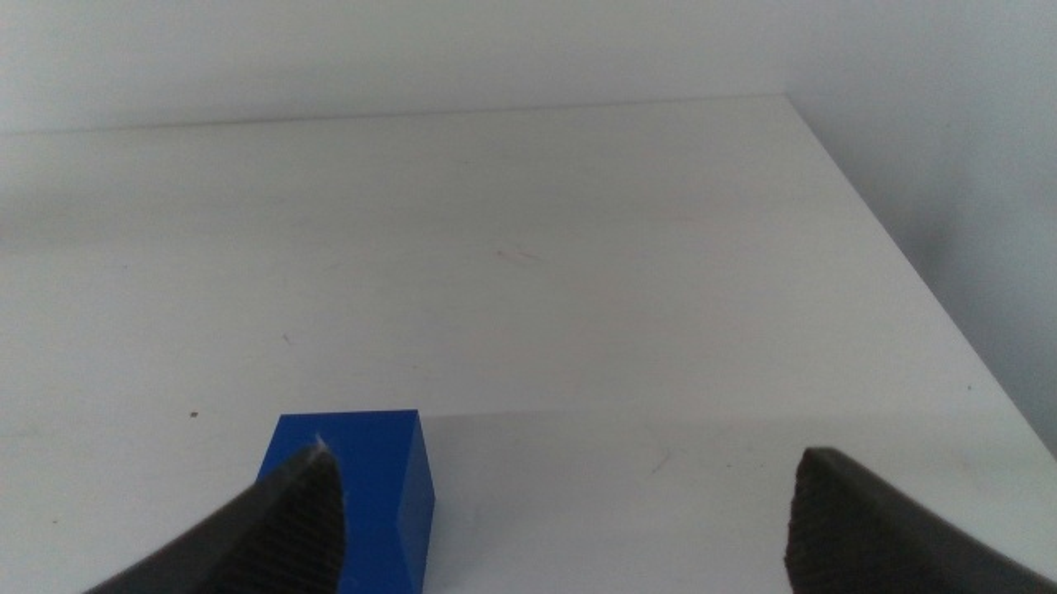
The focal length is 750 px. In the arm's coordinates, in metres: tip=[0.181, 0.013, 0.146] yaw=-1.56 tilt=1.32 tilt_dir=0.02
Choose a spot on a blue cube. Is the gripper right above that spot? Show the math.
Blue cube: pixel (375, 443)
Where the gripper would land: below the picture
Offset right in the picture ≈ -0.064 m
Offset up in the picture ≈ 0.109 m
Picture right, in the arm's axes = (cos(yaw), sin(yaw)) = (cos(-1.56), sin(-1.56)) = (0.011, -1.000)
Picture up, in the arm's axes = (-sin(yaw), cos(yaw)) = (1.000, 0.011)
Move = offset right × picture right + offset up × picture up = -0.064 × (0.011, -1.000) + 0.109 × (1.000, 0.011) = (0.108, 0.065) m
New position = tip + move = (0.181, 0.013) + (0.108, 0.065) = (0.289, 0.078) m
Distance to move = √(0.108² + 0.065²) = 0.126 m
Lined up (within 0.02 m)? 0.126 ≥ 0.02, so no
